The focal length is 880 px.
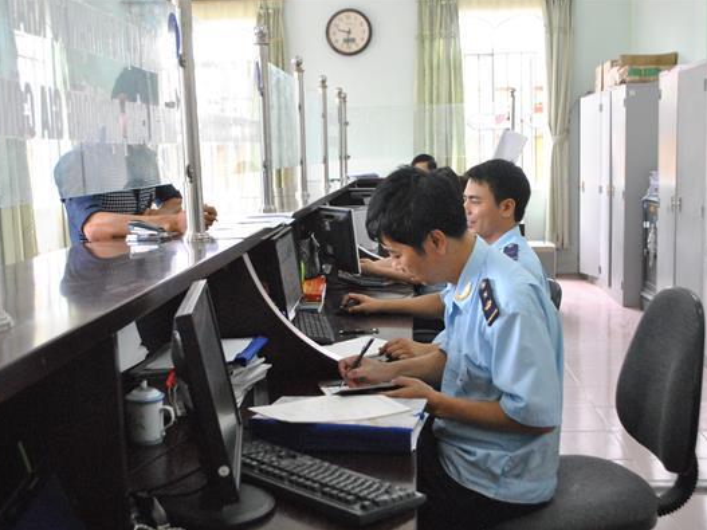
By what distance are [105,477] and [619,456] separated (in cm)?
283

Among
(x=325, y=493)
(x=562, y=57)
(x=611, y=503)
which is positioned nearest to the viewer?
(x=325, y=493)

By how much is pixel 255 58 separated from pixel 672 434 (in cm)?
228

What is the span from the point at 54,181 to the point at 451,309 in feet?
2.99

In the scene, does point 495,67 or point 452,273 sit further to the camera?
point 495,67

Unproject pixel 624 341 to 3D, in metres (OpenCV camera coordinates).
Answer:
(1.78, 0.50, 5.76)

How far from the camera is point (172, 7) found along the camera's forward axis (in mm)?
2036

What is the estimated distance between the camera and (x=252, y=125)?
3905 millimetres

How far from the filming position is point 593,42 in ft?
27.0

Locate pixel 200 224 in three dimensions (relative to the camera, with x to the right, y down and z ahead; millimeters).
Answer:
(-369, -97, 2105)

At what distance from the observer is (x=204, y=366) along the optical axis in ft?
3.83

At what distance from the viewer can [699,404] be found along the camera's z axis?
1.79m

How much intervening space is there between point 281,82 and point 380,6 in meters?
4.12

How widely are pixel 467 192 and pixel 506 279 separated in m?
1.33

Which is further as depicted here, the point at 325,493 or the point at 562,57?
the point at 562,57

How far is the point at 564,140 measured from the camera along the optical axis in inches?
325

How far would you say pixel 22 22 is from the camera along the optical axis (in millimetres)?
1309

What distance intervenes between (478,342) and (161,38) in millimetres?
1011

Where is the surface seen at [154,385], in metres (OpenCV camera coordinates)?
(-0.38, 0.23, 1.69)

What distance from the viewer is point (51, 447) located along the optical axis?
1.18 m

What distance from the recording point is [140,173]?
2.01 m

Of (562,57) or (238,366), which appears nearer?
(238,366)

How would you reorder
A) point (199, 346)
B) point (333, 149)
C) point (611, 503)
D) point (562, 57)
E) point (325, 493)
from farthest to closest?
point (562, 57) > point (333, 149) > point (611, 503) > point (325, 493) > point (199, 346)
